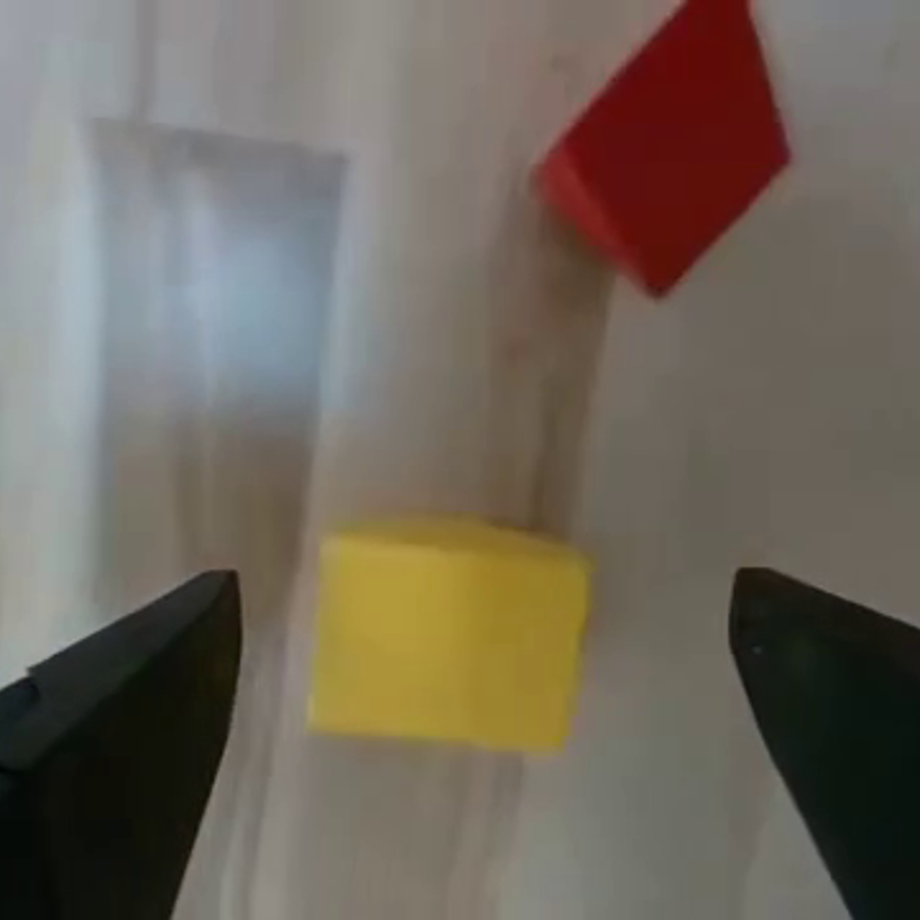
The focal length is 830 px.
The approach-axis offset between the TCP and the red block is 2.4 cm.
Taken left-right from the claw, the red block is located 2.5 cm right.
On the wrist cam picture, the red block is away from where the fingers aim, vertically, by 5.6 cm up.
